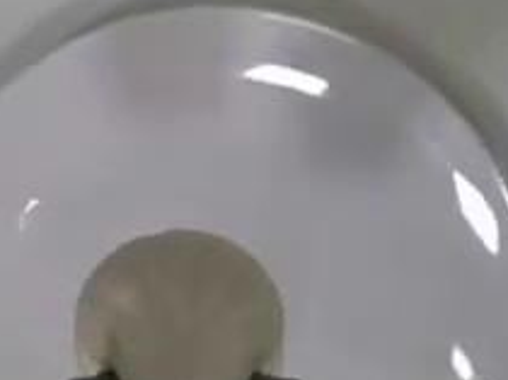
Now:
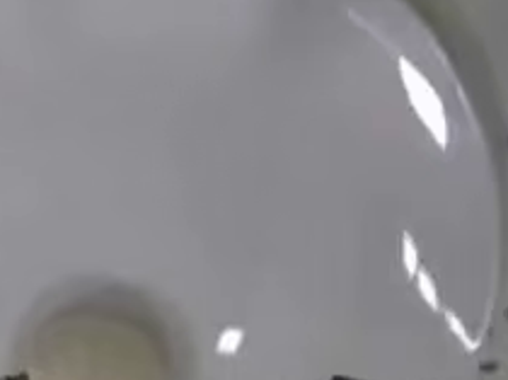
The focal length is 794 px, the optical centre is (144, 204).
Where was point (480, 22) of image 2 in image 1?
out of view
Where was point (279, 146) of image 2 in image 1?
[332, 236]
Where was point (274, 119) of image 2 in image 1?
[327, 212]
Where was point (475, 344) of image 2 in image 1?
out of view
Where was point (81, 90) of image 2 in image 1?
[145, 189]
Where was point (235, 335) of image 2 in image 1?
out of view
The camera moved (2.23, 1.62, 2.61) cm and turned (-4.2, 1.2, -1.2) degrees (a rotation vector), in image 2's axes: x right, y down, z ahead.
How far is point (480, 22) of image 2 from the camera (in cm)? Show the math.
In image 1: out of view, so can't triangulate
Depth by eye ≈ 37.5 cm
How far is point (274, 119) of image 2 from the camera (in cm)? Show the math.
In image 1: (327, 212)
Lens distortion: small
Without the rotation = (327, 212) rotated by (4.2, -1.2, 1.2) degrees = (310, 157)
Disparity in y = 157 - 119 = 38 px
Pixels from centre = 157 - 204 = -47 px
Depth = (focal length * move down - pixels from centre * move ahead) / disparity = (794 * 1.62 - (-47) * 2.61) / 38 = (1286.28 - (-122.67)) / 38 = 1408.95 / 38 = 37.1 cm
